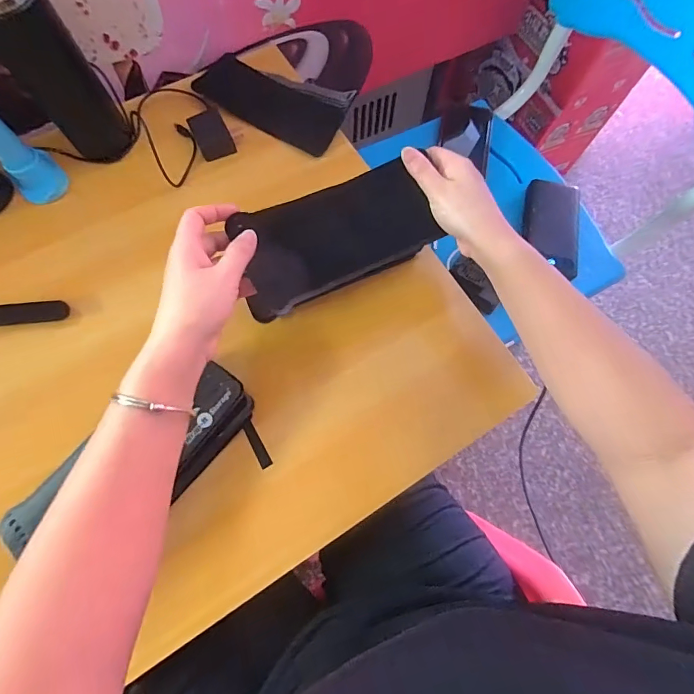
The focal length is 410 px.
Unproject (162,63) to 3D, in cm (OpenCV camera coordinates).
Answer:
(-26.1, -40.4, 54.8)

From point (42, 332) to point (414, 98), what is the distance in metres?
0.95

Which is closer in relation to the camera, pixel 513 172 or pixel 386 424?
pixel 386 424

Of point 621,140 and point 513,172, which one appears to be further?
point 621,140

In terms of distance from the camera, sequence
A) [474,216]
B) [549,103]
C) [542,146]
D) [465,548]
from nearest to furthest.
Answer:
1. [474,216]
2. [465,548]
3. [549,103]
4. [542,146]

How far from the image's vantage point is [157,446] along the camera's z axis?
0.27 m

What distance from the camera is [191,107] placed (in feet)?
1.73

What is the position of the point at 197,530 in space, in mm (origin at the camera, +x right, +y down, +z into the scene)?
(-147, 178, 426)

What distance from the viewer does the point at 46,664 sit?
0.22 meters

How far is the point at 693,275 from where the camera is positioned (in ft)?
3.79

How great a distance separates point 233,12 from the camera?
1.749 ft

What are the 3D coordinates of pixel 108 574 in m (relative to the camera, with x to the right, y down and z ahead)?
(-0.133, 0.125, 0.245)

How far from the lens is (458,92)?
1.13 meters

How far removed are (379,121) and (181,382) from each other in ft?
3.10

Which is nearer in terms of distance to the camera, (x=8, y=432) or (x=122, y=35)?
(x=8, y=432)

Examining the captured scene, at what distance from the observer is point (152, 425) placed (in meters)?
0.27

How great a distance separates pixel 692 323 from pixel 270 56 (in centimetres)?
127.1

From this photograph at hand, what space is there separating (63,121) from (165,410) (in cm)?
41.7

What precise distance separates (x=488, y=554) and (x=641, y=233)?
1.12 m

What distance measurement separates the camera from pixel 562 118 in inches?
34.93

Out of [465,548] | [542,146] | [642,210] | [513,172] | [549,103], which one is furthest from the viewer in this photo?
[642,210]

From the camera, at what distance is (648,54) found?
52.5cm

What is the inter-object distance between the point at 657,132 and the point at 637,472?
1.75 meters
